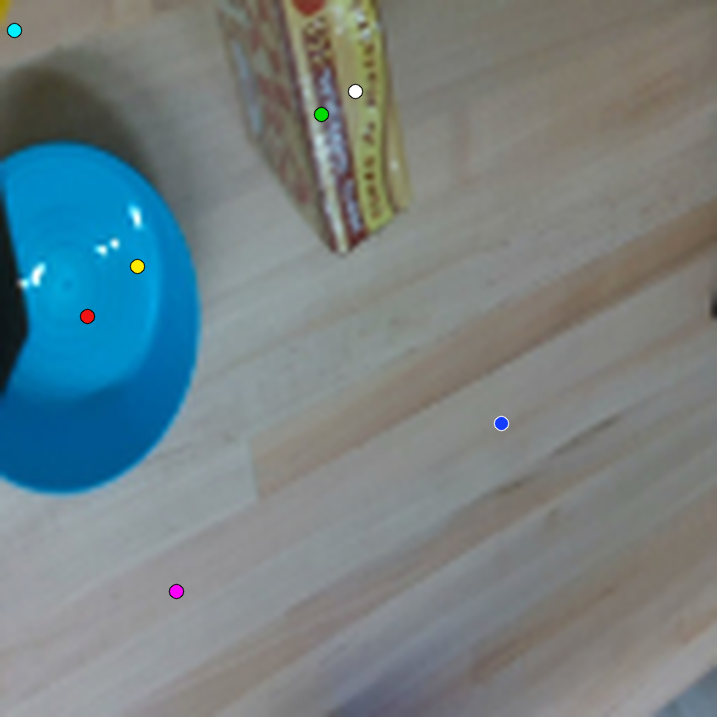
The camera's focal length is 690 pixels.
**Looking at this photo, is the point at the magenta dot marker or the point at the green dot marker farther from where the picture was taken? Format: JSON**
{"result": "point at the magenta dot marker"}

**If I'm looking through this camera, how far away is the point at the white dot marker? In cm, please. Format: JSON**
{"result_cm": 28.2}

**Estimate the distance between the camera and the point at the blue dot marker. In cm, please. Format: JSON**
{"result_cm": 52.4}

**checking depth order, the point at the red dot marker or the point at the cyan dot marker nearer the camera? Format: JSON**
{"result": "point at the cyan dot marker"}

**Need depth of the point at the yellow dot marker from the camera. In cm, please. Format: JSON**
{"result_cm": 40.6}

